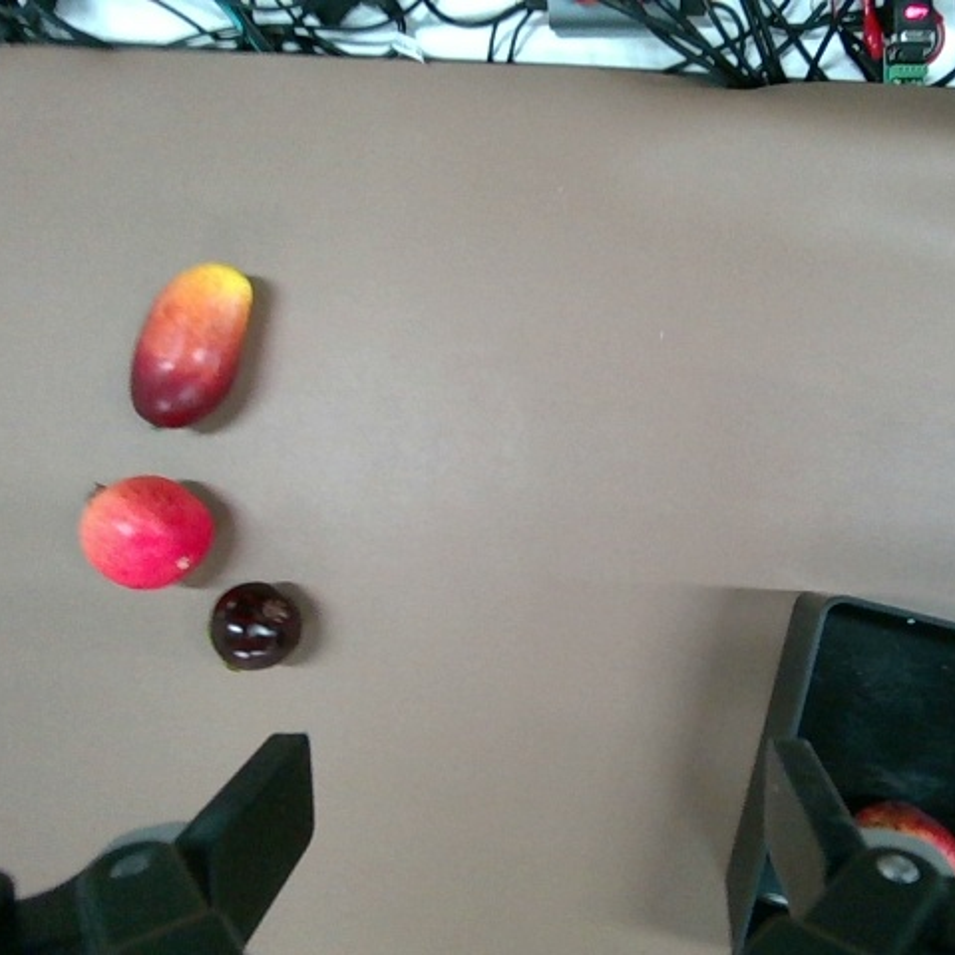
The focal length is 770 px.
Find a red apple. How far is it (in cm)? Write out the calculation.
Location: (146, 528)
Edge pixels: (102, 573), (186, 489)
Size in pixels = √((186 - 102)² + (573 - 489)²) = 119 px
Real size ≈ 7.6 cm
Depth = focal length × real size / size in pixels = 770 × 7.6 / 119 = 49.2 cm
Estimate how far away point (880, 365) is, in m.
0.540
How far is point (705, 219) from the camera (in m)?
0.547
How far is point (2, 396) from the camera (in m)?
0.576
